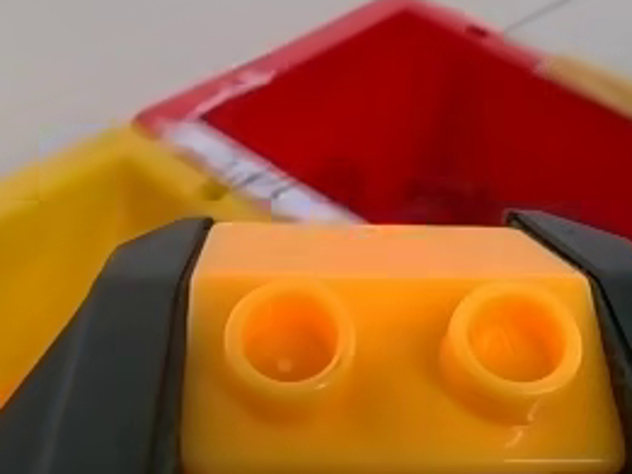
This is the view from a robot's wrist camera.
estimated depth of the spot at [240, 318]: 2.9 inches
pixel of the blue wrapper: no blue wrapper in this image
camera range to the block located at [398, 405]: 2.9 inches
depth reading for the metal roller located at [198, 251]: not found
